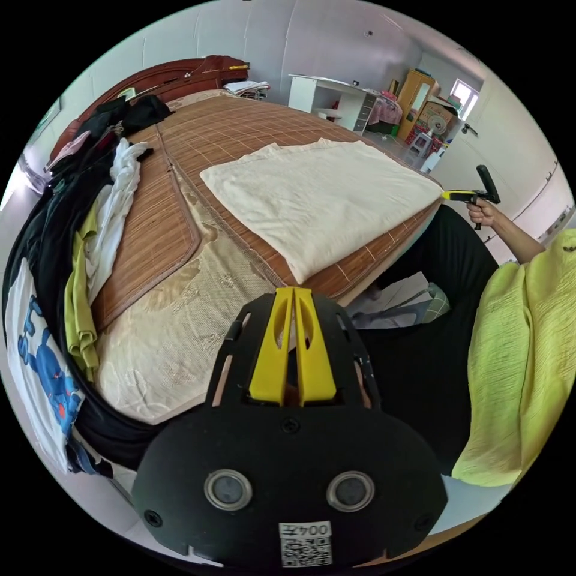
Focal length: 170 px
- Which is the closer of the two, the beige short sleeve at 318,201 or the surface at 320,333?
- The surface at 320,333
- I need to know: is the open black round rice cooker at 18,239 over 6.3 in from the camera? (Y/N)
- I don't see any open black round rice cooker in this image.
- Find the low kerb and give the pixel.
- This image doesn't seem to have a low kerb in it.
